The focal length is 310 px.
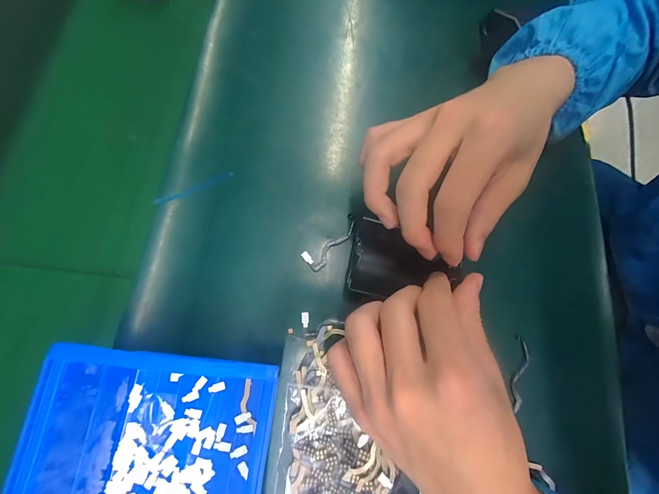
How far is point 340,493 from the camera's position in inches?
7.74

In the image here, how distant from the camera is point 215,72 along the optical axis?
269 millimetres

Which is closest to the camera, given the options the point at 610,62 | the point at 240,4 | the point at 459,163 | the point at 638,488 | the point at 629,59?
the point at 459,163

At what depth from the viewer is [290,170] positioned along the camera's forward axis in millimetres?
267

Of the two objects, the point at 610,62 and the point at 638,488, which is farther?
the point at 638,488

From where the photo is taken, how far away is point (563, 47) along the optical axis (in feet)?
0.730

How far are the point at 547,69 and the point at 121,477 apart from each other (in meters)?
0.383

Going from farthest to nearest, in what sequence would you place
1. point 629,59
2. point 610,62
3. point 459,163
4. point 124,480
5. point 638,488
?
1. point 638,488
2. point 629,59
3. point 610,62
4. point 124,480
5. point 459,163

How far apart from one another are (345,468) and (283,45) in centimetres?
35.2

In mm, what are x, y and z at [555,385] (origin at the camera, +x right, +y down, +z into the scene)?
(185, 114, 255)

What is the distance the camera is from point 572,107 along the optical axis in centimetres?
23.7

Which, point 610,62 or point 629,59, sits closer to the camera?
point 610,62

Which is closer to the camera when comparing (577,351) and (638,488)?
(577,351)

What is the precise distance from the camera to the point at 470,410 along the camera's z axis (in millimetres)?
135

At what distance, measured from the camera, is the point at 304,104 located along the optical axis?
0.287 m

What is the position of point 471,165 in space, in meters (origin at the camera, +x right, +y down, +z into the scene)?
(0.077, -0.044, 0.168)

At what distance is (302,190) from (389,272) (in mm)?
99

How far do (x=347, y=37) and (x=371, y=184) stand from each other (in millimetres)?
191

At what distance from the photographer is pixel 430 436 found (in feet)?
0.469

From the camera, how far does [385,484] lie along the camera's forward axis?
19.5 centimetres

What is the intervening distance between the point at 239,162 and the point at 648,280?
1.247ft

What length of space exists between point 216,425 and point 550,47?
0.354m

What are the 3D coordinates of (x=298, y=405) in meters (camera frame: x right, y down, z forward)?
(-0.021, 0.106, 0.209)
